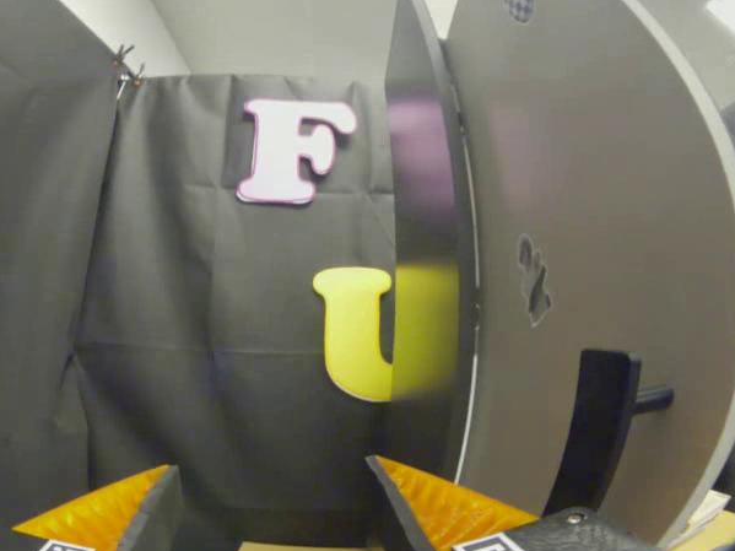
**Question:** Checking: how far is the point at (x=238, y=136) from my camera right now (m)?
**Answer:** The camera is 0.881 m from the point at (x=238, y=136).

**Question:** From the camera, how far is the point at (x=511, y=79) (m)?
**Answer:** 0.261 m from the camera.

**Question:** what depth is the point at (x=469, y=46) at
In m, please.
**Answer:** 0.323 m.

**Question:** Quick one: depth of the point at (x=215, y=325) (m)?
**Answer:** 0.746 m from the camera.

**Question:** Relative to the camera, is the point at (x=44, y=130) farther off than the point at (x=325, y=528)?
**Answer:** No.

